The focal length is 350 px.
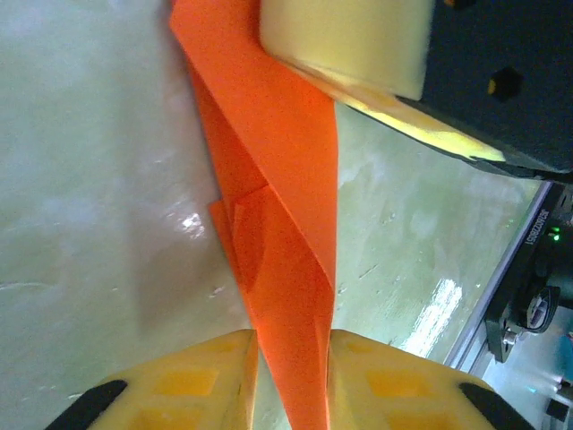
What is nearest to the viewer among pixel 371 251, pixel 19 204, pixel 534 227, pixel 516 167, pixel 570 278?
pixel 19 204

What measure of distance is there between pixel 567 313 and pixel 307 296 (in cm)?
62.7

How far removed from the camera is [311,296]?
0.320 feet

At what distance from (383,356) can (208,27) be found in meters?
0.078

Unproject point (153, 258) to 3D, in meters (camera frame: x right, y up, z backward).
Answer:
(-0.030, -0.010, -0.078)

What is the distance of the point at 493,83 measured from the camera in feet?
0.206

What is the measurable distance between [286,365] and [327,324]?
0.018m

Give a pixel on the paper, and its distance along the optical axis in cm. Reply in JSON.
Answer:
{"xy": [278, 179], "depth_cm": 9.0}

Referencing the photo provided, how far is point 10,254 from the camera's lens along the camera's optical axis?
0.061 metres

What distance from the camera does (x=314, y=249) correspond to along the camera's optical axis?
0.097 metres

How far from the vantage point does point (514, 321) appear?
0.282m

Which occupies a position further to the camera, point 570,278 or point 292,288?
point 570,278

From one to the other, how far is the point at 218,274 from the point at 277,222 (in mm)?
21

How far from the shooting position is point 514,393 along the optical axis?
0.391 m

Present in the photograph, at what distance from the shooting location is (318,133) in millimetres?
98

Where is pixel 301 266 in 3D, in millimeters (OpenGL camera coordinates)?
(4, -14, -96)

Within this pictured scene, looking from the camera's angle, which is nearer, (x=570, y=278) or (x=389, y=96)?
(x=389, y=96)

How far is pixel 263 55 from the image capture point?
0.082 m
